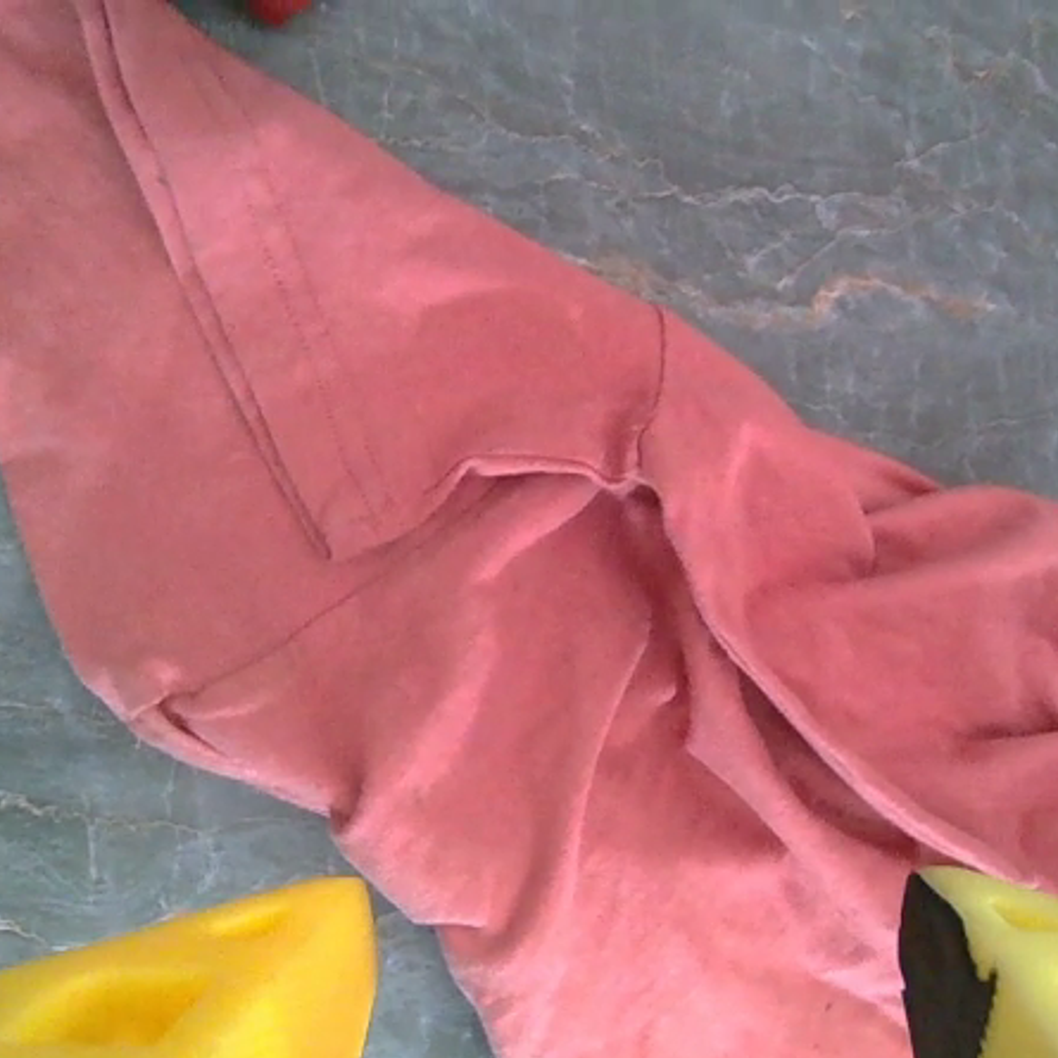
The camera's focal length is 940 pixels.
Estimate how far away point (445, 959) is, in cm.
25.6
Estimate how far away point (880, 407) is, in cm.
32.6
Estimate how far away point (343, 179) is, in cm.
22.2
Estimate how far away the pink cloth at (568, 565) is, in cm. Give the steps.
True span ≈ 16.9 cm
Endpoints: (386, 891), (698, 336)
Span in the image = √((698 − 386)² + (891 − 336)²) = 637 px
Depth = focal length × true span ÷ span in the image = 940 × 16.9 ÷ 637 = 24.9 cm
